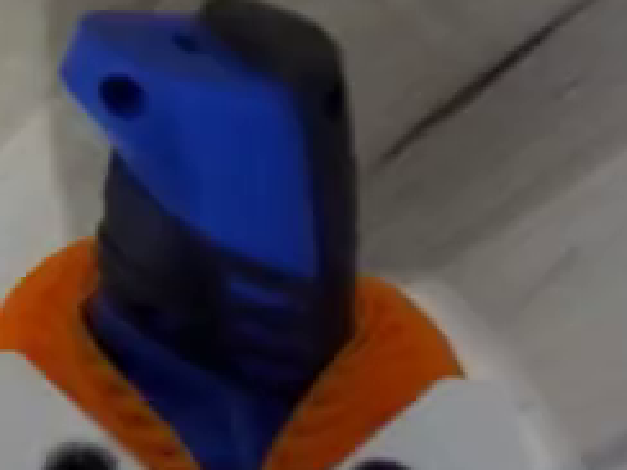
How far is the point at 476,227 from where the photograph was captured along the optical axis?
22.7 centimetres

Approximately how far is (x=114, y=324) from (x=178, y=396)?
1.6 centimetres

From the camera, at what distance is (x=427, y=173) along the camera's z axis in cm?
21.5

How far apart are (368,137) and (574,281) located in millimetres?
70

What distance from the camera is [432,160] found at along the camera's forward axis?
0.21 meters

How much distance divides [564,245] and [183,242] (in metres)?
0.12

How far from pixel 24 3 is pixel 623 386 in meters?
0.18

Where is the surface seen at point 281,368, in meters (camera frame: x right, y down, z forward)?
(-0.005, 0.021, 0.152)

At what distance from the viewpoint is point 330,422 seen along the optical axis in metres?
0.14

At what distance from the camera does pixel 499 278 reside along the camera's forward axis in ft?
0.78

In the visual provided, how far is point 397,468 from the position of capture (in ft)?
0.41

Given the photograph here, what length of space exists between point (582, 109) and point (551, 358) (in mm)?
75

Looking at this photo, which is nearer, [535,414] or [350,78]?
[350,78]

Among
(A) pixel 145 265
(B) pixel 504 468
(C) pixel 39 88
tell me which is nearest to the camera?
(B) pixel 504 468

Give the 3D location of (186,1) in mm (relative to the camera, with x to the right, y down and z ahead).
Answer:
(-25, -47, 184)

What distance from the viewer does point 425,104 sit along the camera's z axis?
0.20m

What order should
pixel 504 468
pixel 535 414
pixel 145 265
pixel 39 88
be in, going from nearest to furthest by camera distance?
pixel 504 468, pixel 145 265, pixel 39 88, pixel 535 414

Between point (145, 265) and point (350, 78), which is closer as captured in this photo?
point (145, 265)

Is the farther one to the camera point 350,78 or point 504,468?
point 350,78

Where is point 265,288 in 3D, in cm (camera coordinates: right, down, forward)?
(-0.8, 0.8, 14.8)

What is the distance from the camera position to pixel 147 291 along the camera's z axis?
15.0 cm

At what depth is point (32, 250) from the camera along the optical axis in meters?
0.22
